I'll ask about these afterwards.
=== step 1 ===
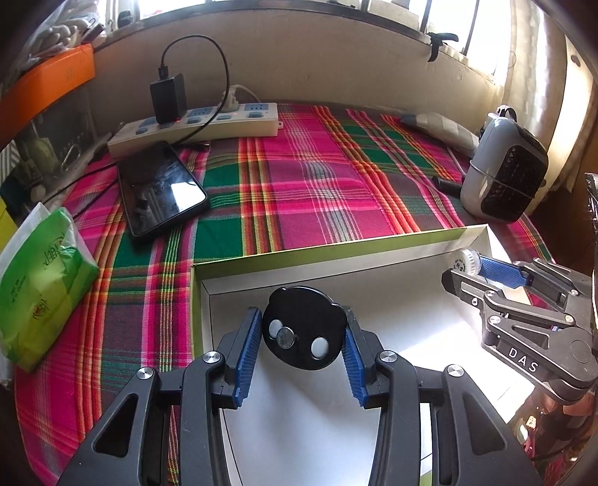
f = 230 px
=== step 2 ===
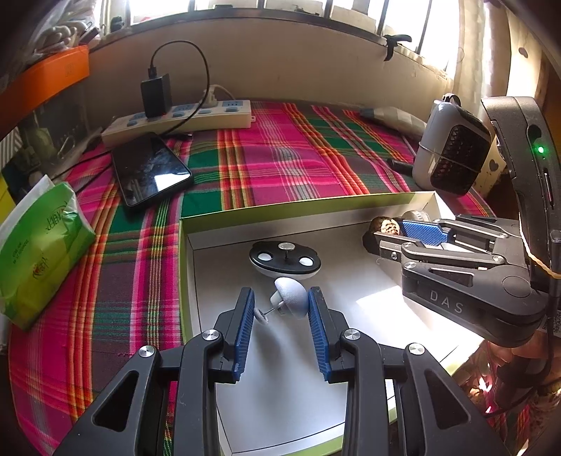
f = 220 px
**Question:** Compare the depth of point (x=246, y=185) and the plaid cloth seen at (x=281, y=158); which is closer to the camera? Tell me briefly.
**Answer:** Point (x=246, y=185) sits closer.

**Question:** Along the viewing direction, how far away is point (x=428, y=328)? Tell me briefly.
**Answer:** Estimated at 131 millimeters.

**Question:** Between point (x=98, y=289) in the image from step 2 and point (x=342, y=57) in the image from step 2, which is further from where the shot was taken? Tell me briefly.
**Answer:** Point (x=342, y=57) in the image from step 2, it's more distant.

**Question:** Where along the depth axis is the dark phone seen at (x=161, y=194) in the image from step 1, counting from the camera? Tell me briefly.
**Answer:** 178 millimeters from the camera.

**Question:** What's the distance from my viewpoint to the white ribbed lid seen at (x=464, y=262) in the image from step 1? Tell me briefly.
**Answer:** Roughly 149 millimeters from the viewpoint.

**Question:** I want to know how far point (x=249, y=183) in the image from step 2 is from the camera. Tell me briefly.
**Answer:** Somewhere near 206 millimeters.

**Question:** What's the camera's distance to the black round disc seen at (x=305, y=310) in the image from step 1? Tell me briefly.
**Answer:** Somewhere near 107 millimeters.

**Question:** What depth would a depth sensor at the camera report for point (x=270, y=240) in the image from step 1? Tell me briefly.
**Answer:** Point (x=270, y=240) in the image from step 1 sits about 170 millimeters away.

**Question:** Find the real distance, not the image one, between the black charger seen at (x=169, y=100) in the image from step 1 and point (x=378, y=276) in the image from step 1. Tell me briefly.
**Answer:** approx 318 millimeters

